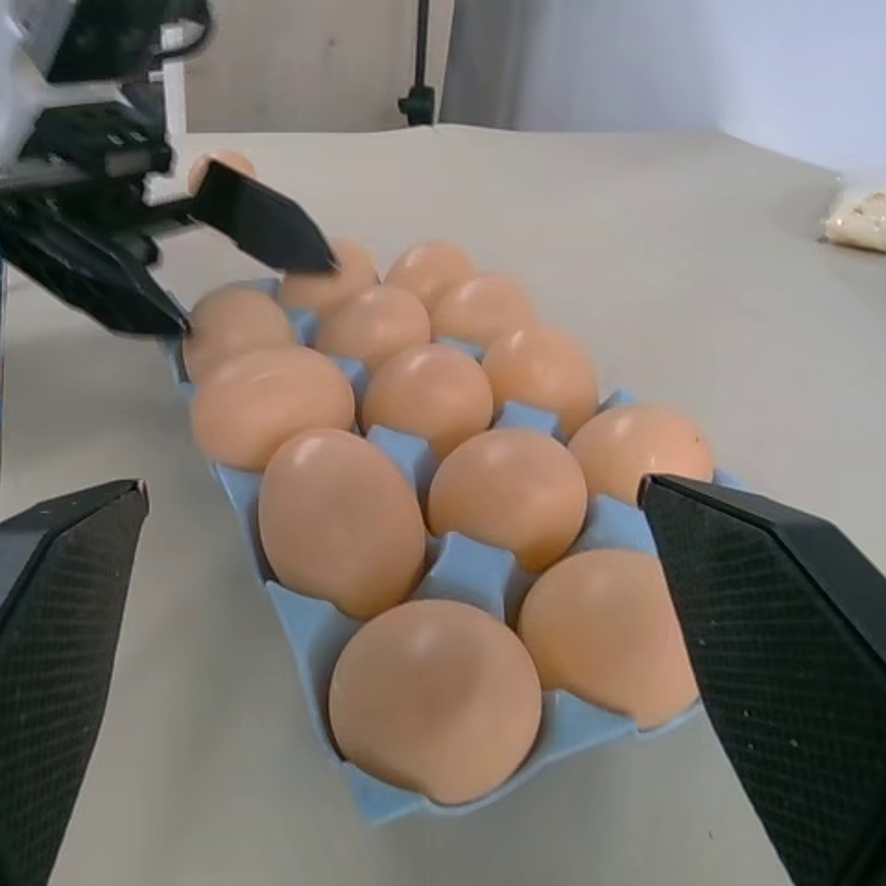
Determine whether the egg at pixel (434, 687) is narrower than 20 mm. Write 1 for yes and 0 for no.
0
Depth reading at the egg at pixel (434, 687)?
around 142 mm
